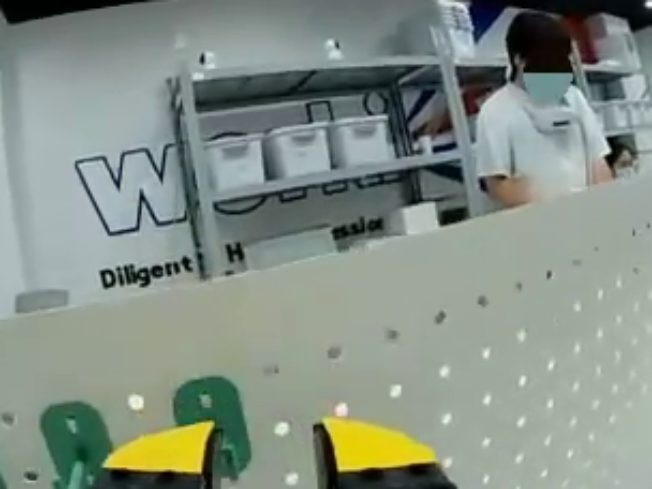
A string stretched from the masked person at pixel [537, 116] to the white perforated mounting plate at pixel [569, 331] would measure 135.5 cm.
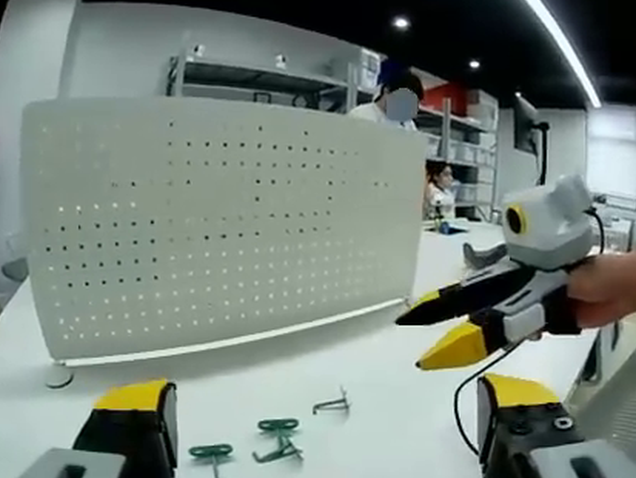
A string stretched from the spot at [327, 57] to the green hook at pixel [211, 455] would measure 365.6 cm.
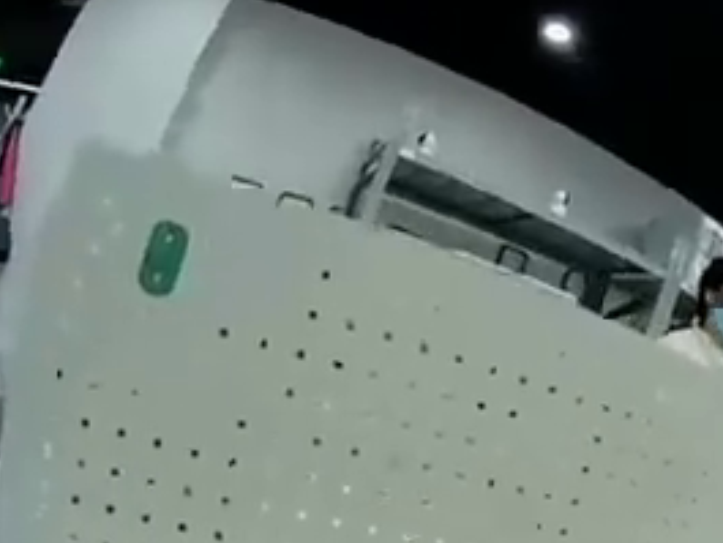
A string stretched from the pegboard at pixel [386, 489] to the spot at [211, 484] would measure 11.9 cm.
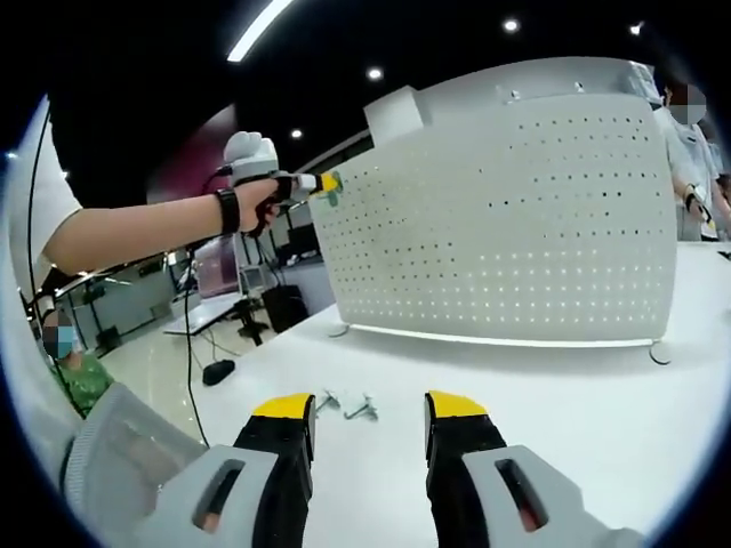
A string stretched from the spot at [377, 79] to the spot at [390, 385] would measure 342.1 cm.
